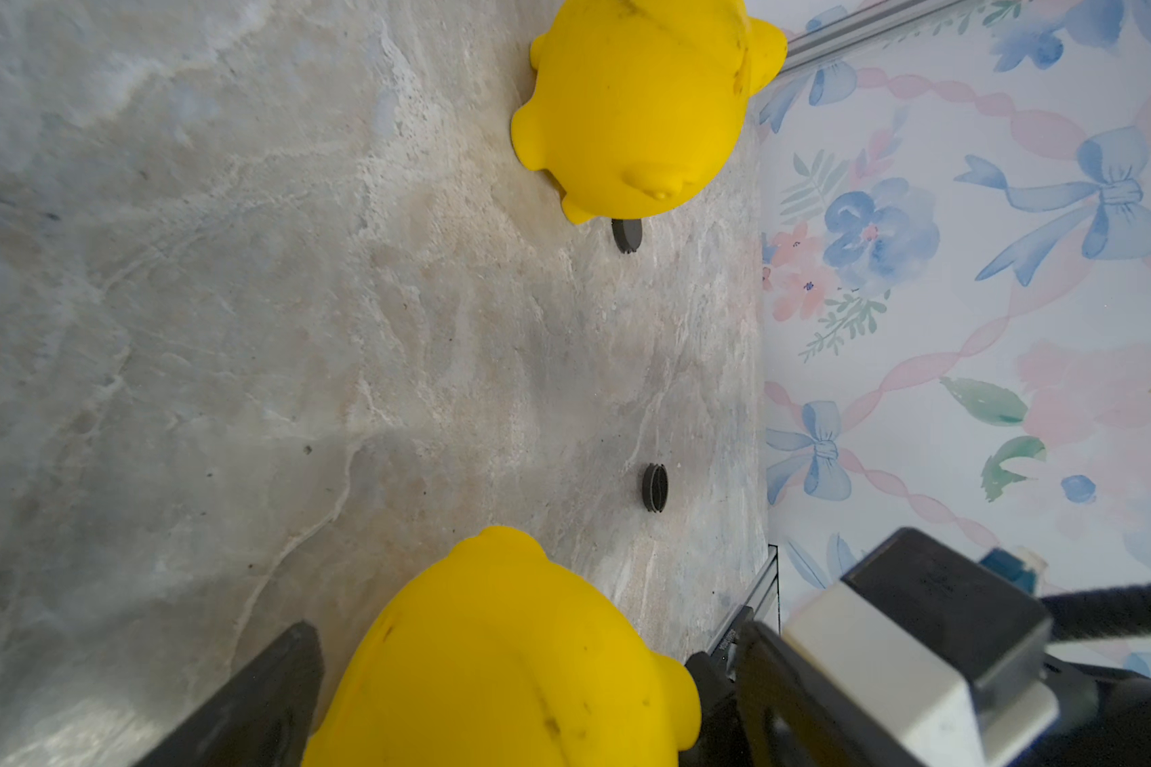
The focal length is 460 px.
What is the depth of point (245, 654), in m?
0.129
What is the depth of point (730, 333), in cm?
54.2
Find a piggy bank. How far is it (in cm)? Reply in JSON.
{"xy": [655, 59], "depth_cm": 18.1}
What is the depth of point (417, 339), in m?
0.179
